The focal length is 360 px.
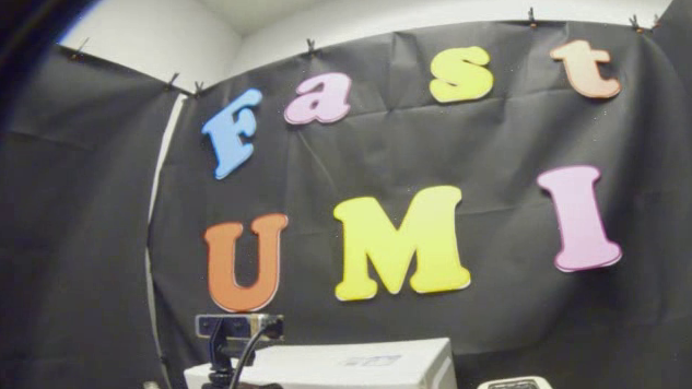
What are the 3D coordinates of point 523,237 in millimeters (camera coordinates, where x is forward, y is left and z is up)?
(741, -414, -109)

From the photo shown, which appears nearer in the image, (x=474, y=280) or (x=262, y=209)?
(x=474, y=280)

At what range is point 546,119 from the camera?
0.838 m

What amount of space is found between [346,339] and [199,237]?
1.980ft

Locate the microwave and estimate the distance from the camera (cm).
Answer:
[384,378], 36.0 cm

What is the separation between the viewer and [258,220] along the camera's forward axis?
3.530 feet

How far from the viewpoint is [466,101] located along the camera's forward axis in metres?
0.987

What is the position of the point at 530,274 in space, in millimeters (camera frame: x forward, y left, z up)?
(696, -418, -203)

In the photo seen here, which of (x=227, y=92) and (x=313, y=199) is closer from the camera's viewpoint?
(x=313, y=199)

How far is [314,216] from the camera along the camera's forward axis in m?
1.037

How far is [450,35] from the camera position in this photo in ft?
3.744

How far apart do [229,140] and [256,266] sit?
1.704 feet

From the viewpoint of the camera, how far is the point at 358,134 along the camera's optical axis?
1.090 m

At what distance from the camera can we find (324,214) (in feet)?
3.368

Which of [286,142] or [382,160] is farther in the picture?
[286,142]

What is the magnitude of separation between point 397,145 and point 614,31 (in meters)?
0.932

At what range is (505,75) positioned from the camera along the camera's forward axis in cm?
97.4

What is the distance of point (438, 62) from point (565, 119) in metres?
0.486
